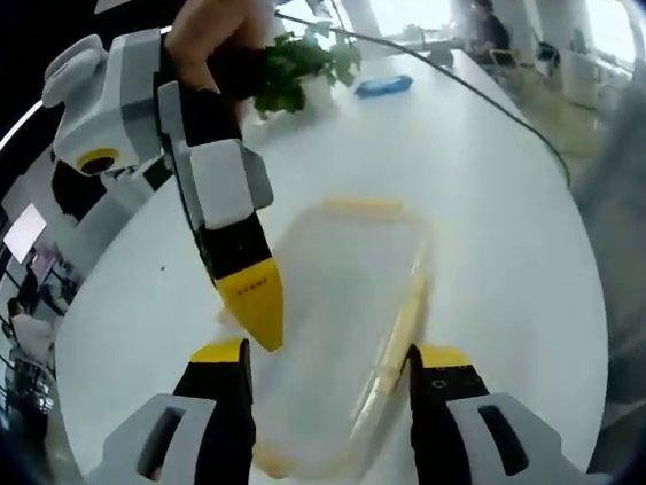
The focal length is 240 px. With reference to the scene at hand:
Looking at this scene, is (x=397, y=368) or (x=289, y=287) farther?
(x=289, y=287)

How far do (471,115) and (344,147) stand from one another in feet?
0.864

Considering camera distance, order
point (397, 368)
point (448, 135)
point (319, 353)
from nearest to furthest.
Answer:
point (397, 368), point (319, 353), point (448, 135)

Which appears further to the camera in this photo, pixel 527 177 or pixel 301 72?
pixel 301 72

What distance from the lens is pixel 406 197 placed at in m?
0.269

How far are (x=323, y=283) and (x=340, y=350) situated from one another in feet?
0.229

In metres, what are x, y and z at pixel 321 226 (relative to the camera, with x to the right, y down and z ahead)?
(-0.001, -0.019, 0.287)

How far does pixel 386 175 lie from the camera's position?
312mm

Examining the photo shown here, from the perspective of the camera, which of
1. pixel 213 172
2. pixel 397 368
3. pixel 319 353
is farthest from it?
pixel 319 353

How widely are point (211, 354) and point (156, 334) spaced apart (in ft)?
0.855

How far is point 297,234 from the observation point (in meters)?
0.292

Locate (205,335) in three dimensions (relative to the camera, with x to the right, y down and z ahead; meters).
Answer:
(-0.129, 0.103, 0.233)

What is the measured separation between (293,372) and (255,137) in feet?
2.377

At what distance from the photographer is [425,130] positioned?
1.209 feet

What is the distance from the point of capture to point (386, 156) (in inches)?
13.70

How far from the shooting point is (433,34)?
2.181m

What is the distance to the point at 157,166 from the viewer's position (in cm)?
265.5

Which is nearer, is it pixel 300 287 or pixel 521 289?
pixel 521 289

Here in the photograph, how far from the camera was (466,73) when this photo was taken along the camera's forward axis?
58.0 centimetres

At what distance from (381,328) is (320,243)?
0.399ft

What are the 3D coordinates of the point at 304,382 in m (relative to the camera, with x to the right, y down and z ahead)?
(-0.015, 0.110, 0.168)

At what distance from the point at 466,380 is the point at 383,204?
9.07 inches

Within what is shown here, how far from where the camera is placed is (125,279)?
1.343ft
